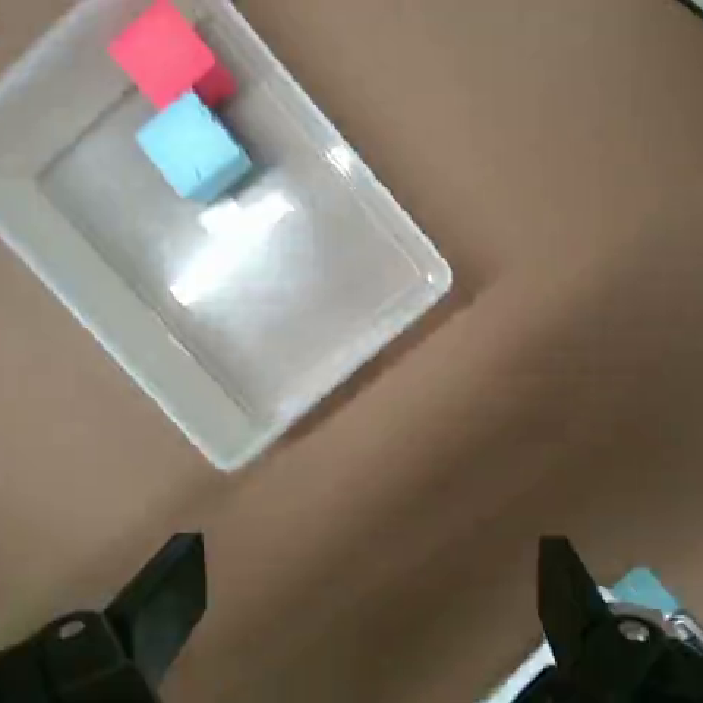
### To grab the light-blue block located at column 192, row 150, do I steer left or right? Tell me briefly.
Left, that's it.

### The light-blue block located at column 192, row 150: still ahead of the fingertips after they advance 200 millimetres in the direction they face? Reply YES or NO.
YES

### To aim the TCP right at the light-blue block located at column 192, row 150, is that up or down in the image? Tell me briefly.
Up in the wrist-cam view.

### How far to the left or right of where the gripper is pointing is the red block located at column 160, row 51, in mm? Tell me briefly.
Looks like 186 millimetres left.

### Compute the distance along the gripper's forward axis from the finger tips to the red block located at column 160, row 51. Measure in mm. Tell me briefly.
The red block located at column 160, row 51: 309 millimetres.

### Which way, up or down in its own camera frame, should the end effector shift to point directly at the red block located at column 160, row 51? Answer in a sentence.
Shift up.

